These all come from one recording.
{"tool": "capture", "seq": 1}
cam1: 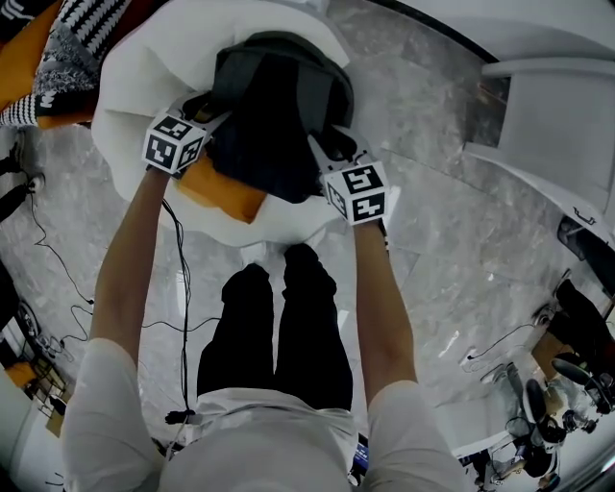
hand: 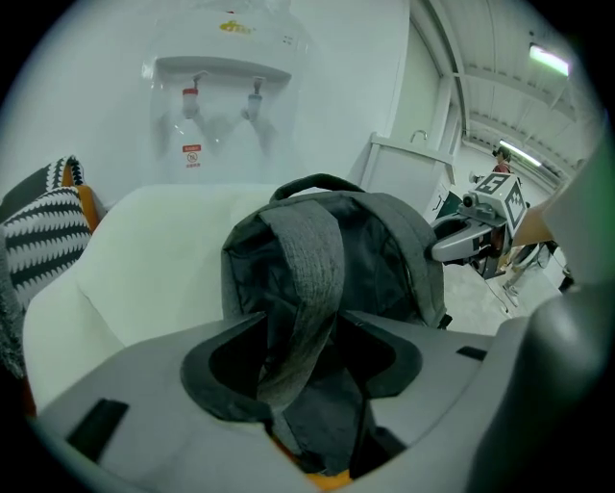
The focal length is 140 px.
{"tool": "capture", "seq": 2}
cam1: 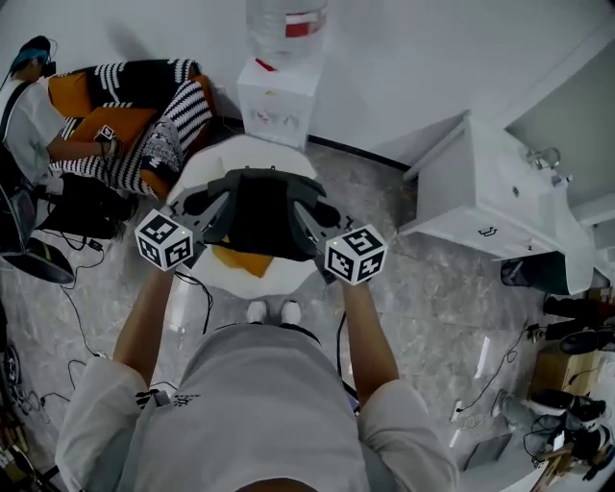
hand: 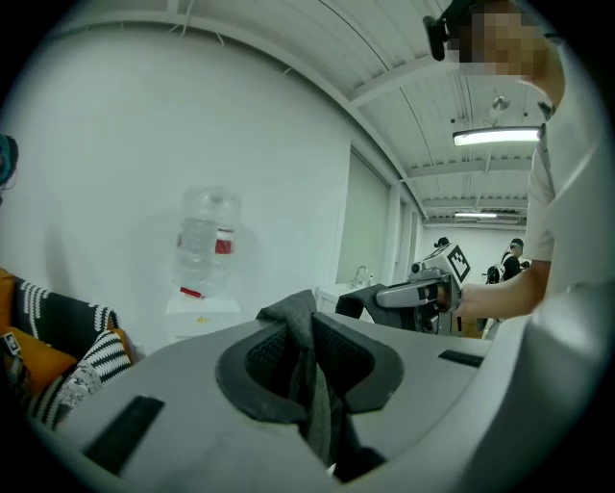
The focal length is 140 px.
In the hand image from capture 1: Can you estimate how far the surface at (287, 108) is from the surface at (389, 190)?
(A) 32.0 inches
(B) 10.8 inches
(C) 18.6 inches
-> (A)
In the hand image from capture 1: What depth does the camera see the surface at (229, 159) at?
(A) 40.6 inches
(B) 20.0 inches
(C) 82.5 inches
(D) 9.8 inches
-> (D)
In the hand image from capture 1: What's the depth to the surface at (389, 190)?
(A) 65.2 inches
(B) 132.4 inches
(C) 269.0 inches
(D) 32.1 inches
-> (D)
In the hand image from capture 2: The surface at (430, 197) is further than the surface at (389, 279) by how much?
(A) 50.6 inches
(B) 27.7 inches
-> (B)
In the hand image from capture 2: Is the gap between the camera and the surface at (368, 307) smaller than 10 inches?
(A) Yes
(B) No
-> (A)
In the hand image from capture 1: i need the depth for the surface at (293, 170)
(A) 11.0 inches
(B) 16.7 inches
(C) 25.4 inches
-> (C)
